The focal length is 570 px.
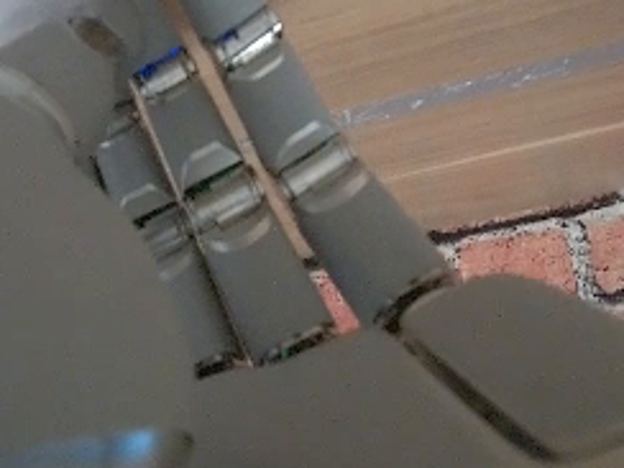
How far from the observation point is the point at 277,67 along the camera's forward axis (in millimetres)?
114

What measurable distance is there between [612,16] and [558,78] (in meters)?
0.044

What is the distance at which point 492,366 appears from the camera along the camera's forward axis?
71 mm

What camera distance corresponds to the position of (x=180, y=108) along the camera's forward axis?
0.402 feet

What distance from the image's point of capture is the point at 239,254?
0.114m

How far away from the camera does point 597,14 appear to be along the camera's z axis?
240mm

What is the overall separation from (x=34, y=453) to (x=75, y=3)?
0.420ft

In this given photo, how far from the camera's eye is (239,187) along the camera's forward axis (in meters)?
0.120

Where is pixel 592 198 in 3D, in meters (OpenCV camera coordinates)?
(0.216, -0.026, 0.558)

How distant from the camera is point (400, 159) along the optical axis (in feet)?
1.113

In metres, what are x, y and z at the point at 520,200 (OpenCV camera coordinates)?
(0.148, -0.023, 0.502)

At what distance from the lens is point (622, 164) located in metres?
0.475

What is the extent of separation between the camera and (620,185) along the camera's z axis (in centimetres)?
53.3

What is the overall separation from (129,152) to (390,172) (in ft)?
0.808

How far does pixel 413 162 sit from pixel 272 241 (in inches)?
9.63

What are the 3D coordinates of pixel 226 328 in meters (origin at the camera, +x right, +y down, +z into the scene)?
(-0.017, 0.017, 0.113)

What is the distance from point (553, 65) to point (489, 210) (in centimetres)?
24.5
